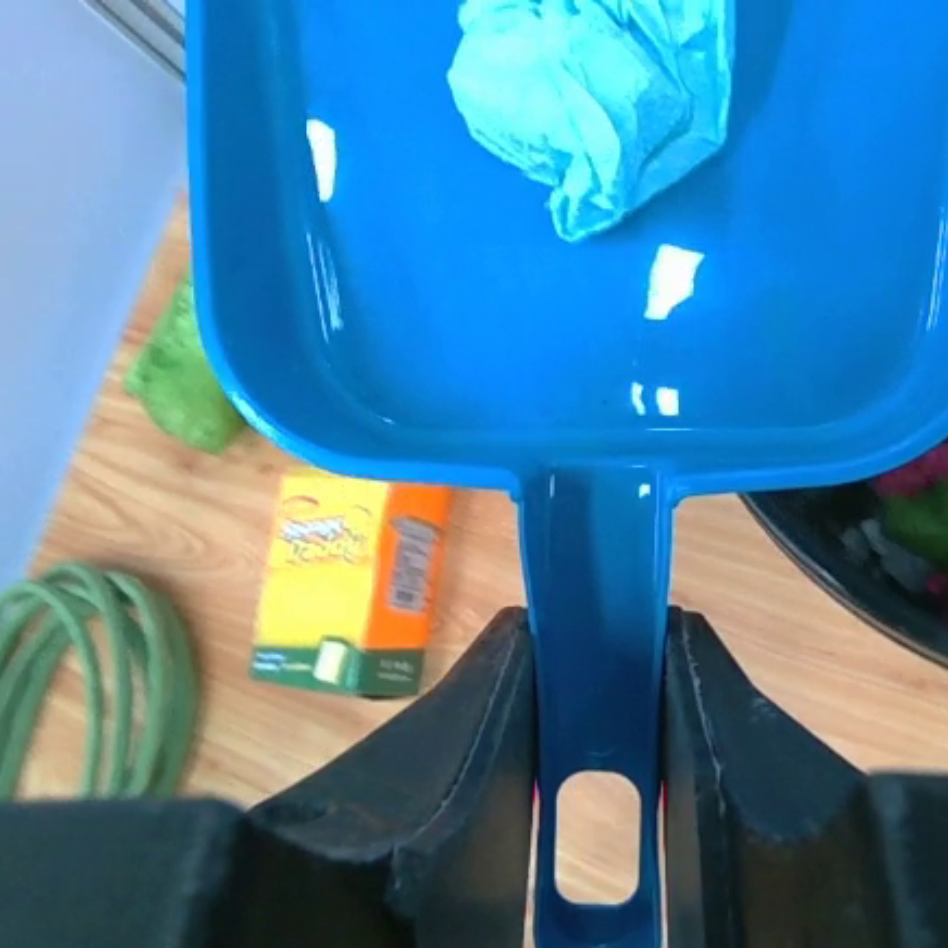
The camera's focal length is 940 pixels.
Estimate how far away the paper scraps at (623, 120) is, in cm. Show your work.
True size ≈ 4.1 cm
Opposite edges: (464, 120), (727, 120)
Size in the image = 727 - 464 = 263 px
Distance from the camera = focal length * true size / size in the image = 940 * 4.1 / 263 = 14.7 cm
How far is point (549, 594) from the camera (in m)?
0.130
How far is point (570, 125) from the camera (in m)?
0.141
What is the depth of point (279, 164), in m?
0.146
